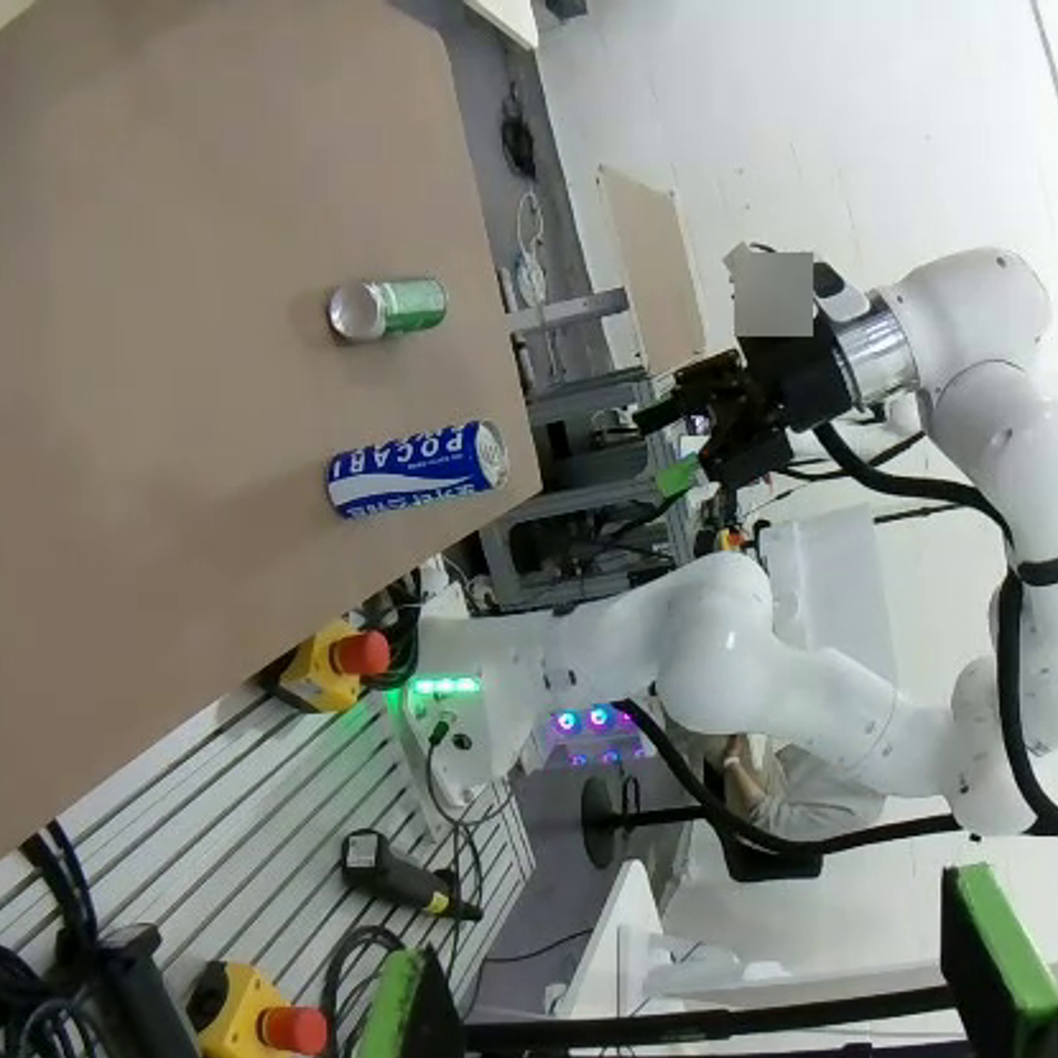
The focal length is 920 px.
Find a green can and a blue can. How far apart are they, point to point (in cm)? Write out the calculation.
Green can: at (363, 307), depth ~ 68.9 cm
Blue can: at (460, 460), depth ~ 64.5 cm
Gap in the image plane ~ 16.5 cm
Depth gap = 68.9 - 64.5 = 4.4 cm
Total distance = sqrt(gap in the image plane**2 + depth gap**2) = sqrt(16.5**2 + 4.4**2) = 17.1 cm
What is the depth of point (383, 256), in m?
0.783
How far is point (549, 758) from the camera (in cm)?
318.8
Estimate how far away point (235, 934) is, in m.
0.683
